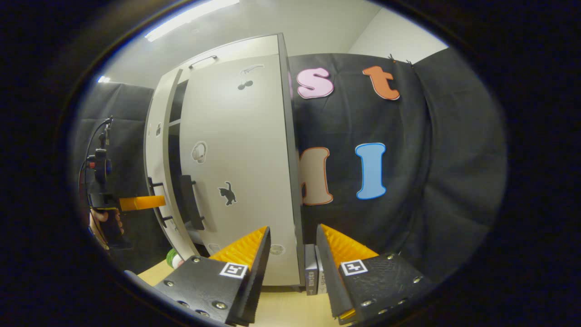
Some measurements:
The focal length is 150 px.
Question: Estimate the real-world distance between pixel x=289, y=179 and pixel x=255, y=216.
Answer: 12.7 centimeters

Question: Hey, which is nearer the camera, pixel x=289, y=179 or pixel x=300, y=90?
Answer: pixel x=289, y=179

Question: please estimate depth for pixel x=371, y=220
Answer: 61.5 centimeters

